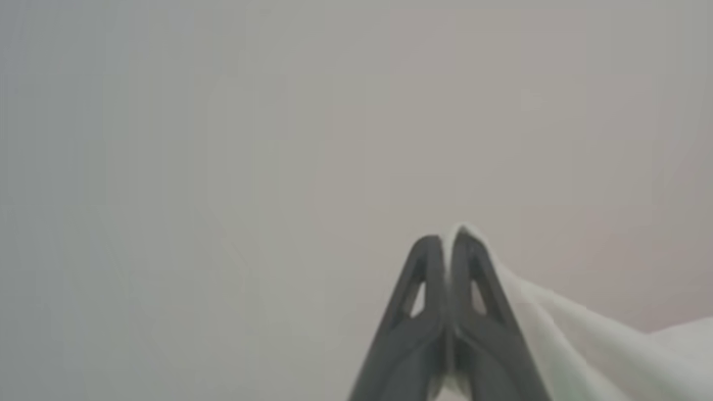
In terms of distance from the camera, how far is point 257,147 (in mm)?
359

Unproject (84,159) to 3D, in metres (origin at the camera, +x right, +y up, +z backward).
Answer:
(-0.146, 0.022, -0.304)

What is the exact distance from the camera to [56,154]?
0.310m

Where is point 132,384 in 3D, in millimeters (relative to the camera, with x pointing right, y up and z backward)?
(-121, -101, -301)

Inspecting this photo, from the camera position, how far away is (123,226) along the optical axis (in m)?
0.309

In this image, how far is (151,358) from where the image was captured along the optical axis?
30.5 centimetres

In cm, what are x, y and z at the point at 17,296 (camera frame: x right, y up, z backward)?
(-17.5, -5.0, -29.5)

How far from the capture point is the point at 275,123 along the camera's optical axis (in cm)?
35.7

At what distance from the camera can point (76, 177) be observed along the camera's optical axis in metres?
0.307

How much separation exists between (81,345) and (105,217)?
7.0 centimetres

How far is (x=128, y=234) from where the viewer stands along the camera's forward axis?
1.009 ft

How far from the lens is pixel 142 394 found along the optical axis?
0.301 metres

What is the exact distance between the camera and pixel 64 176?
1.011 feet
